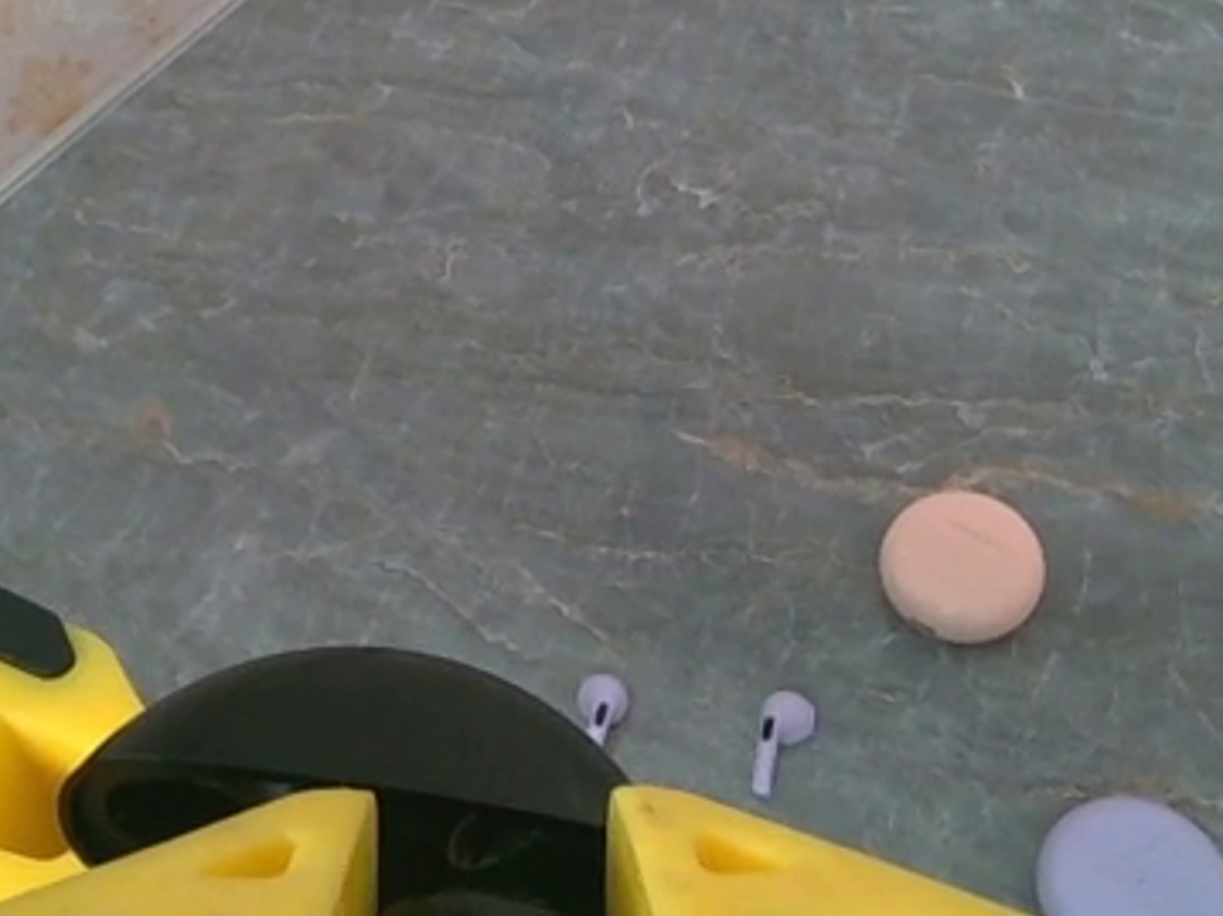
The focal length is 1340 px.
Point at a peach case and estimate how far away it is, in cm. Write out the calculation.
Pixel: (962, 566)
Edge pixels: (880, 566), (1044, 566)
Apparent span = 1044 - 880 = 164 px
Physical span ≈ 4.9 cm
Distance from the camera = focal length × physical span / apparent span = 1340 × 4.9 / 164 = 40.0 cm
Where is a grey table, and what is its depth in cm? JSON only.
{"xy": [751, 223], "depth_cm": 54.0}
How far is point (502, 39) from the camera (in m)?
0.645
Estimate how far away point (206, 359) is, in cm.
56.2
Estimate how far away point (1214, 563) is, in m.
0.416
